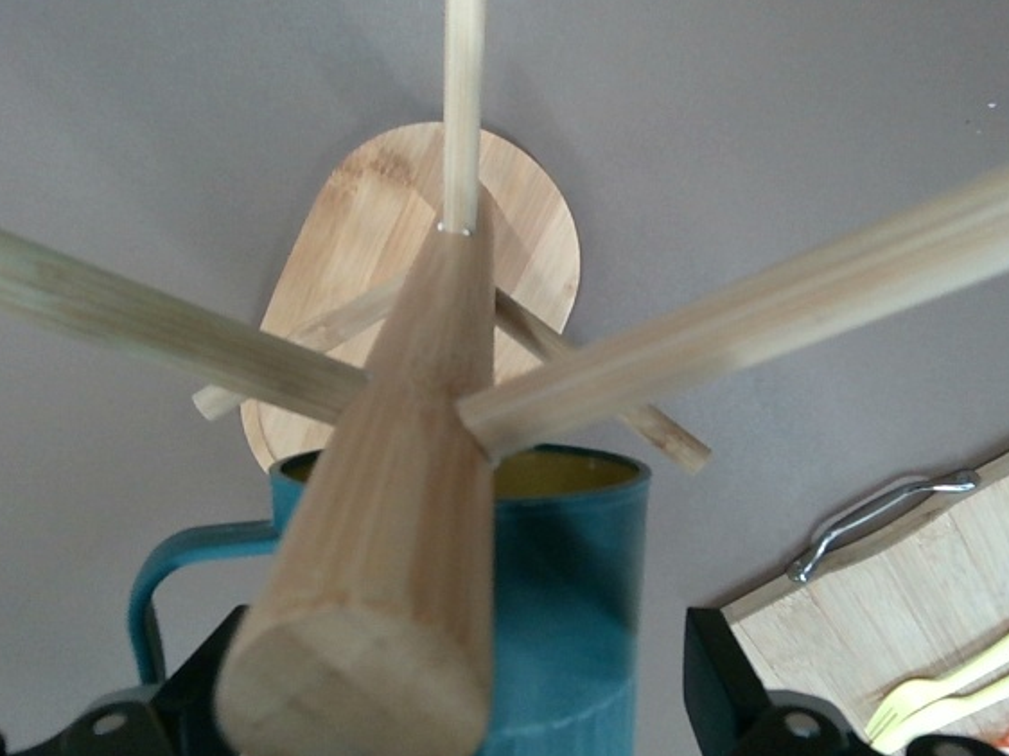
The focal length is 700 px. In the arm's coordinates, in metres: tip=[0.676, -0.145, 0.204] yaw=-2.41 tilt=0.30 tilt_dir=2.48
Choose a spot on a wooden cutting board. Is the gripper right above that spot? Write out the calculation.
Wooden cutting board: pixel (905, 602)
Going straight down, the gripper lands at: (479, 354)
Error right in the picture ≈ 0.249 m
Error up in the picture ≈ -0.159 m
Picture right, in the arm's axes = (cos(yaw), sin(yaw)) = (cos(-2.41), sin(-2.41)) = (-0.744, -0.668)
Picture up, in the arm's axes = (-sin(yaw), cos(yaw)) = (0.668, -0.744)
Move = error right * picture right + error up * picture up = 0.249 * (-0.744, -0.668) + (-0.159) * (0.668, -0.744) = (-0.291, -0.048) m
New position = tip + move = (0.676, -0.145) + (-0.291, -0.048) = (0.385, -0.193) m
Length of the move = sqrt((-0.291)^2 + (-0.048)^2) = 0.295 m
Lined up (within 0.02 m)? 0.295 >= 0.02, so no
